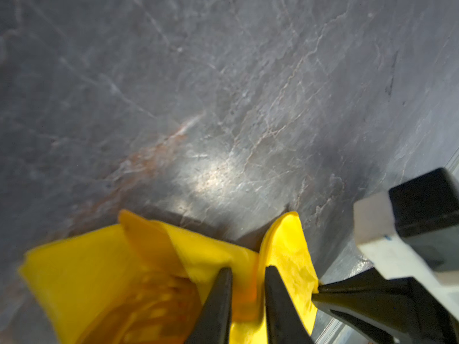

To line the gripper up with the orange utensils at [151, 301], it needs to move 0.037 meters to the left.
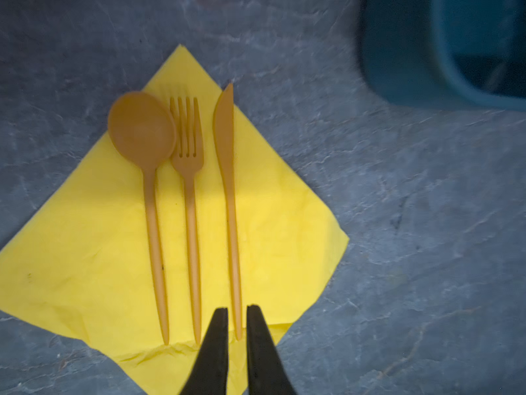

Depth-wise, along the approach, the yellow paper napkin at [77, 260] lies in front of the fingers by 0.060 meters.
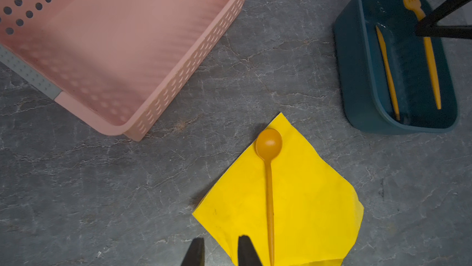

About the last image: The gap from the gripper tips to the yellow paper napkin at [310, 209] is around 0.232 meters.
